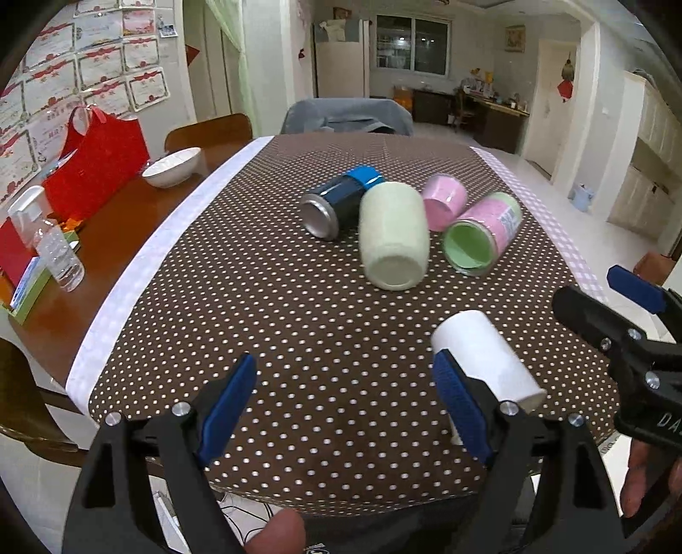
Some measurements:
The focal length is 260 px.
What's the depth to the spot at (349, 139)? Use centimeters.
approx. 63.4 centimeters

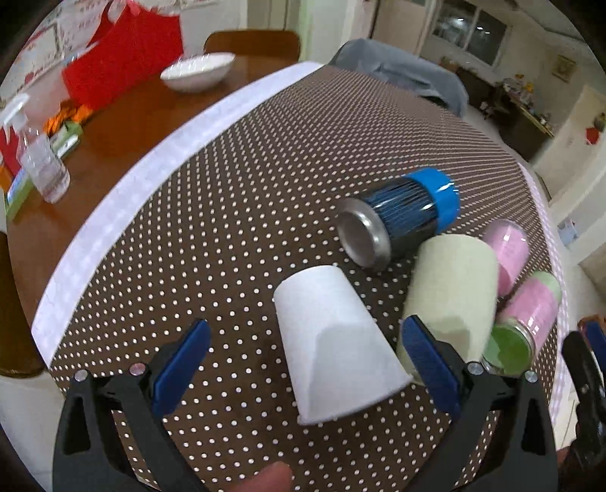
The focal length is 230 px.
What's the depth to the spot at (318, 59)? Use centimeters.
approx. 164.0 centimeters

